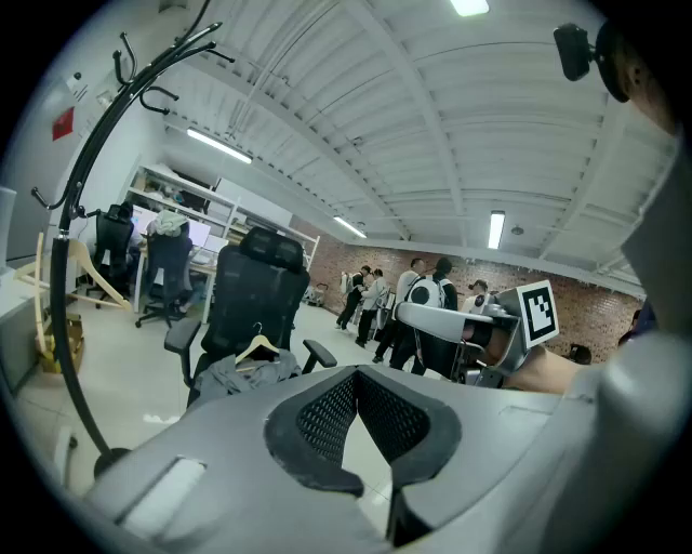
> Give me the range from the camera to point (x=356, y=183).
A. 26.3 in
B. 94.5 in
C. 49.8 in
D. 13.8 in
B. 94.5 in
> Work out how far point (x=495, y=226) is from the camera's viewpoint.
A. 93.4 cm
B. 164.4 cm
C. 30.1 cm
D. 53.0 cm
B. 164.4 cm
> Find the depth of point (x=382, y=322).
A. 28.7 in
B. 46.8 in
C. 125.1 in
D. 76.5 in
C. 125.1 in
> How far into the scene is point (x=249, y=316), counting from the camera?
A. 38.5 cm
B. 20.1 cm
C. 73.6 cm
C. 73.6 cm
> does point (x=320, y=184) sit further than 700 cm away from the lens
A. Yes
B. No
B. No
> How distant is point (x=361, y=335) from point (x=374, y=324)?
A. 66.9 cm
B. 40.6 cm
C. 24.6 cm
A. 66.9 cm
